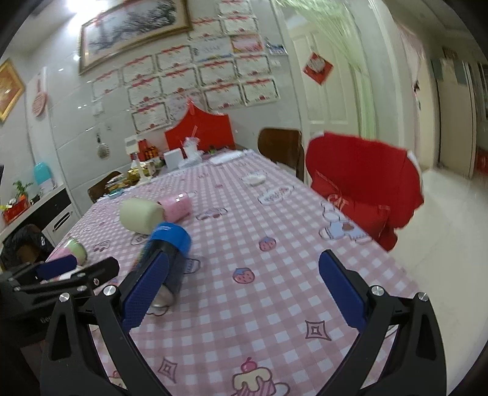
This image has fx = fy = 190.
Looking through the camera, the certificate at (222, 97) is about 117.5 centimetres away.
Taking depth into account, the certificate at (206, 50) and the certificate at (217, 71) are 20.1 centimetres apart.
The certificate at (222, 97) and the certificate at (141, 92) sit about 58.7 centimetres from each other.
